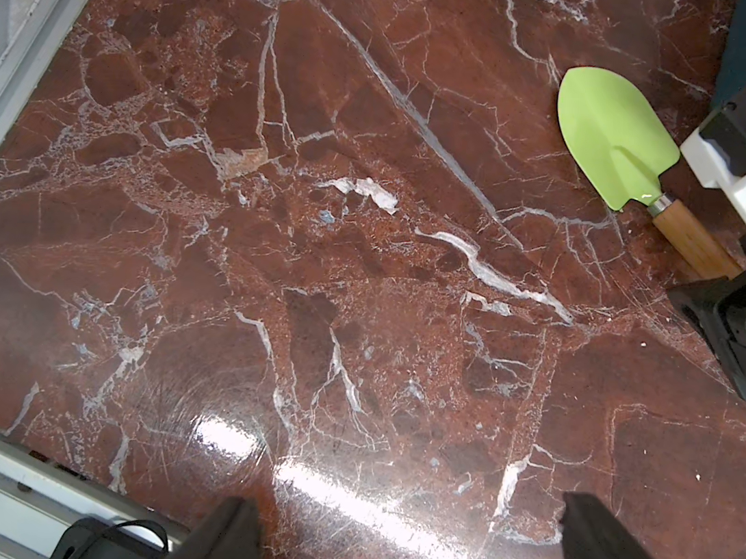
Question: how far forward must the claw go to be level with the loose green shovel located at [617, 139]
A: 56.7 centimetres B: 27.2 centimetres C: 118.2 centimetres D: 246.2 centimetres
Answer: B

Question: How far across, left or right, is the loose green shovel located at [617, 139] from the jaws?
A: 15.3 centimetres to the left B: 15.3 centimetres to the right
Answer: B

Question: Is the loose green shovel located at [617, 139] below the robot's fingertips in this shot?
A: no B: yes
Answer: A

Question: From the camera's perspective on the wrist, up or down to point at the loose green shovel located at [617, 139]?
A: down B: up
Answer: B

